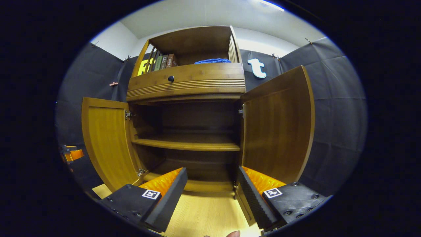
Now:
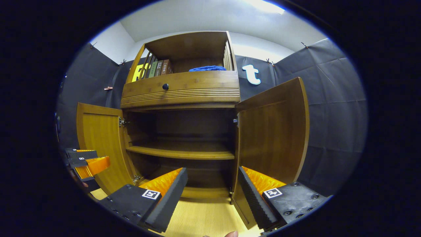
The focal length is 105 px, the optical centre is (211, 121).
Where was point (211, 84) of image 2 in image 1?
[216, 76]
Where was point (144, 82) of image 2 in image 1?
[150, 75]
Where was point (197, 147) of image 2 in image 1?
[203, 139]
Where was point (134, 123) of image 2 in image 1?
[140, 116]
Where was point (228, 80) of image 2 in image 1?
[233, 71]
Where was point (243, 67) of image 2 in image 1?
[248, 61]
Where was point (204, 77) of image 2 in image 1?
[209, 69]
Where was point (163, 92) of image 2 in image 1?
[169, 83]
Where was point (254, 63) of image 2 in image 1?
[259, 57]
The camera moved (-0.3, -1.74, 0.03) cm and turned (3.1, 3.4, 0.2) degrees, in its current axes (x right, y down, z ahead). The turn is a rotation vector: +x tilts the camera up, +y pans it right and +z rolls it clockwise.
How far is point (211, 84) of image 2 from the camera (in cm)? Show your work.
Same point in image 1: (216, 76)
Lens distortion: too large to triangulate
Estimated depth ≈ 38.2 cm
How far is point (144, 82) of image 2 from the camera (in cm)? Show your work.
Same point in image 1: (150, 75)
Lens distortion: too large to triangulate
Estimated depth ≈ 38.3 cm
